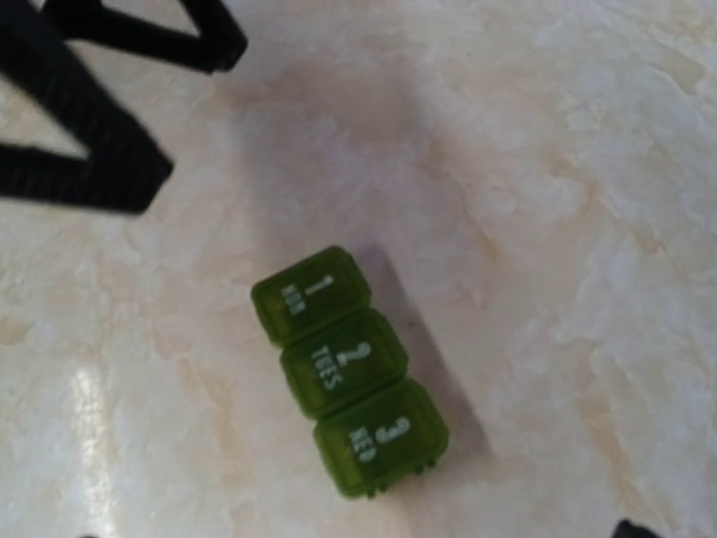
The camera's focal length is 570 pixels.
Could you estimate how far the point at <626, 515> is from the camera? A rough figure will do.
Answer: The point at <626, 515> is at a depth of 19 centimetres.
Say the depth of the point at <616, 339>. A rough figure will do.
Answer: The distance between the lens and the point at <616, 339> is 22 centimetres.
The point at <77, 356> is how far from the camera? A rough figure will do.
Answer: In this image, the depth of the point at <77, 356> is roughly 23 centimetres.
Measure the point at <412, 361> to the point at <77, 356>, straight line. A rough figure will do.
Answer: The point at <412, 361> and the point at <77, 356> sit about 14 centimetres from each other.
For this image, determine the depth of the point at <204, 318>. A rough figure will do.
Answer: From the lens, the point at <204, 318> is about 24 centimetres away.
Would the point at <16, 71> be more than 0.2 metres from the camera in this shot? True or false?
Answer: False
